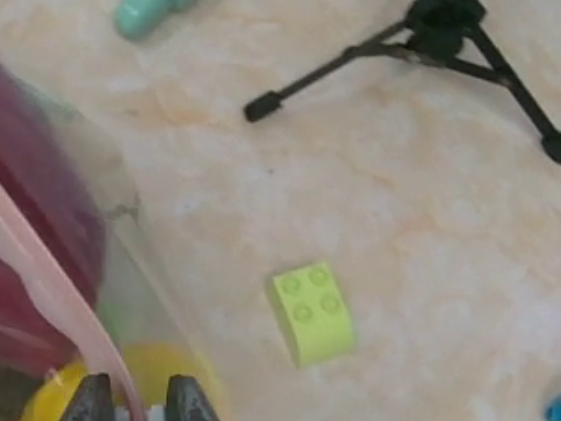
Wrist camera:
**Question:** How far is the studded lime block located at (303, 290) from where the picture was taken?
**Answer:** Around 42.7 centimeters.

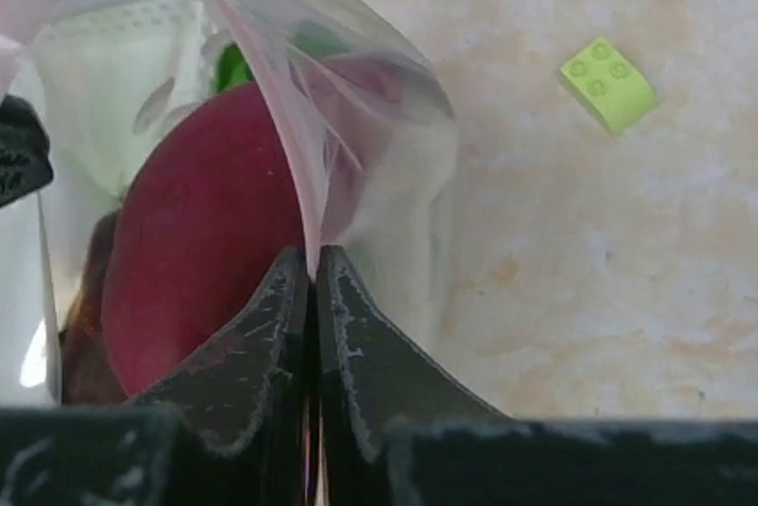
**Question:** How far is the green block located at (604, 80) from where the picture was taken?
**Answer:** Around 43.7 centimeters.

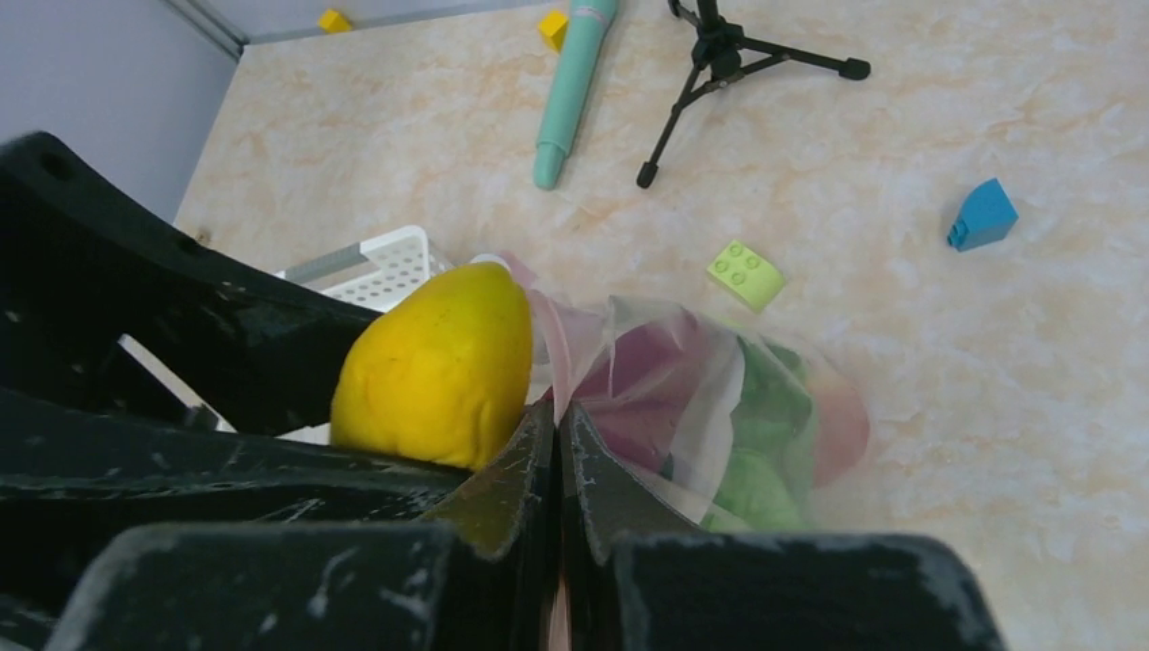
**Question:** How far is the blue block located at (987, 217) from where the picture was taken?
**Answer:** Around 37.5 centimeters.

